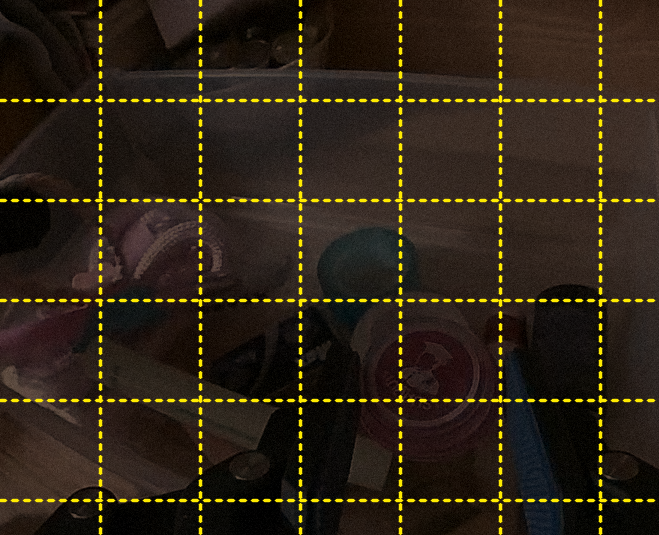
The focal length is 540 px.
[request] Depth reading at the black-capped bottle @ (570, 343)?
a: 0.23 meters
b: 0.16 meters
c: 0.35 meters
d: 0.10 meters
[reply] b
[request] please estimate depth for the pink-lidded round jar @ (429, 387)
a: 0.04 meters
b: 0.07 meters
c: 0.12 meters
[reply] c
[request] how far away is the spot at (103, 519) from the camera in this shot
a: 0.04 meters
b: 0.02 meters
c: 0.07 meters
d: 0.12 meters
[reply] c
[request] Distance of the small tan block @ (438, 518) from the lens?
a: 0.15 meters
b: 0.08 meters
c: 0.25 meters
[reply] a
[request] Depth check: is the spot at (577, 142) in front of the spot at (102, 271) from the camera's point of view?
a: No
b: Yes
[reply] b
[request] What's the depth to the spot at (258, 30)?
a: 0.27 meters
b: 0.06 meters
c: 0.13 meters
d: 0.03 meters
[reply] a
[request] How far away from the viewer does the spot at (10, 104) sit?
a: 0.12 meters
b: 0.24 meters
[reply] b
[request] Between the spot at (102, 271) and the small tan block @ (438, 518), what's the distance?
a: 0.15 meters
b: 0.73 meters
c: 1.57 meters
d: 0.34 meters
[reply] a
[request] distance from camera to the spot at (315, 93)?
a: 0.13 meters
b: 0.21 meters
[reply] b
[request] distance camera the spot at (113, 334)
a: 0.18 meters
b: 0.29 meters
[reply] a
